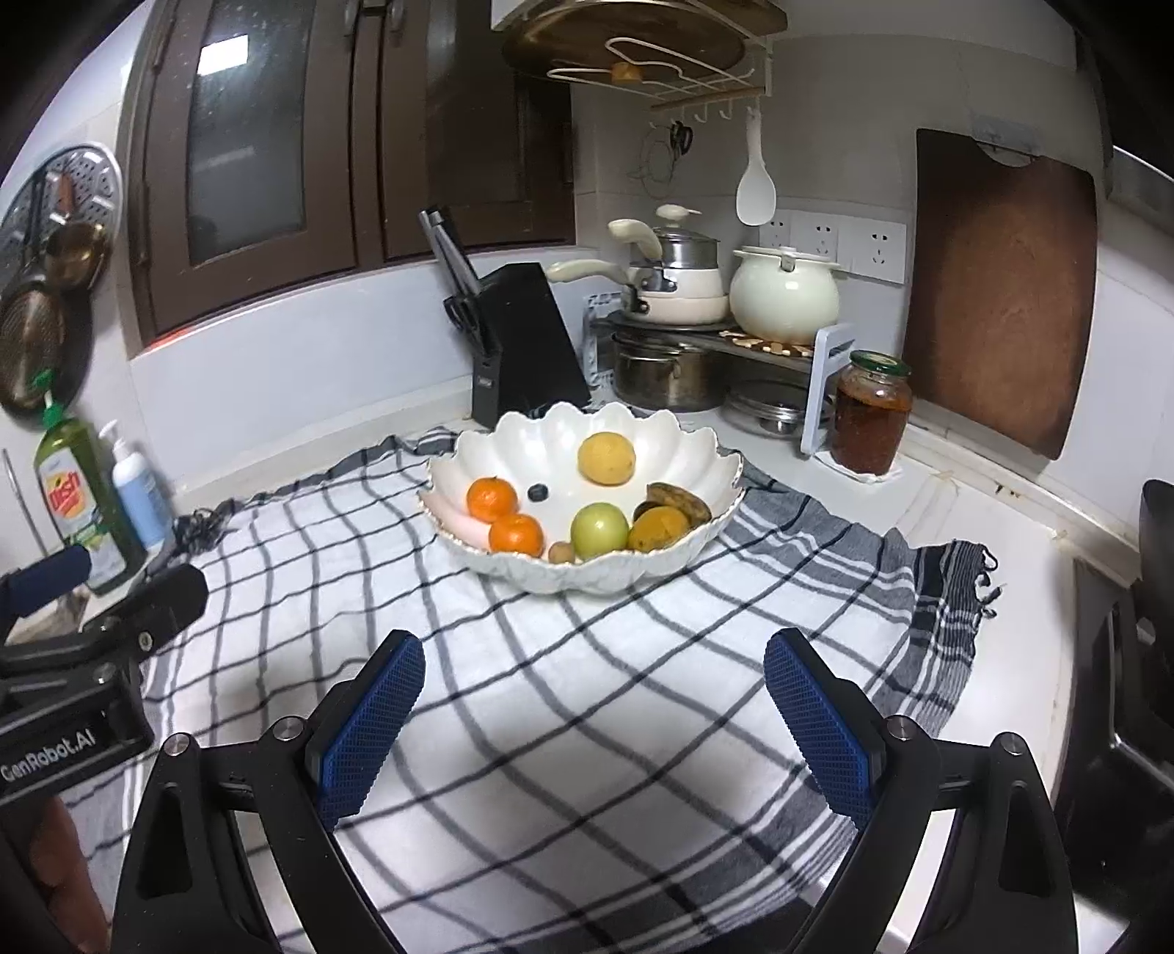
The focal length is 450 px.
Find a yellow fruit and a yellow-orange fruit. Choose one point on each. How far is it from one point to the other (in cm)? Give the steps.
Yellow fruit: at (605, 458), depth ≈ 45.0 cm
Yellow-orange fruit: at (658, 530), depth ≈ 33.1 cm
Gap in the image plane ≈ 7.4 cm
Depth gap = 45.0 − 33.1 = 11.9 cm
Total distance = √(gap in the image plane² + depth gap²) = √(7.4² + 11.9²) = 14.0 cm
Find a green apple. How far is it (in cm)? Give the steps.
Pixel: (599, 530)
Edges: (570, 539), (626, 521)
Apparent size = √((626 − 570)² + (539 − 521)²) = 59 px
Real size ≈ 4.8 cm
Depth = focal length × real size ÷ apparent size = 450 × 4.8 ÷ 59 = 36.6 cm
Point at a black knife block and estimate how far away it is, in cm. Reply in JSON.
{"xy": [524, 337], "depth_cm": 58.3}
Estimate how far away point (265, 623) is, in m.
0.314
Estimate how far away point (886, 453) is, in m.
0.478
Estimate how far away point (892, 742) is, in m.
0.061
